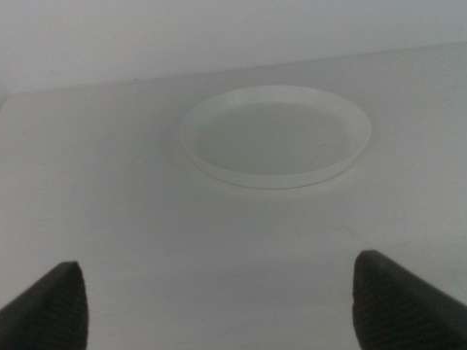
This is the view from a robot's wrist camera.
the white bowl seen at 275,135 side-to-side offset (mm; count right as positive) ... +65
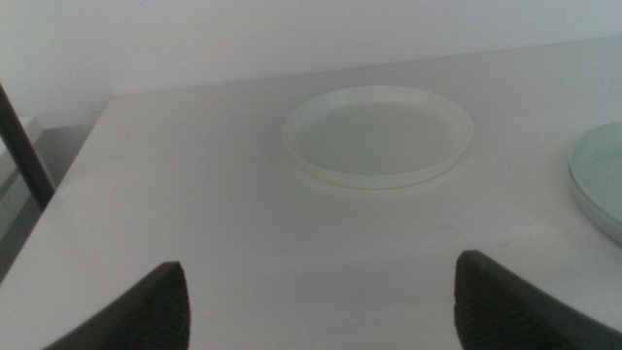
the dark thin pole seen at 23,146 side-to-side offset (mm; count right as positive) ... -266
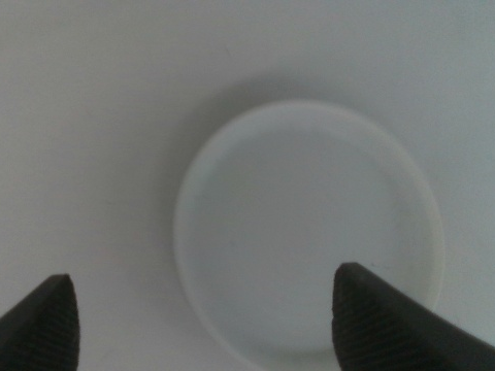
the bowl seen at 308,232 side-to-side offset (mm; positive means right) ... +78
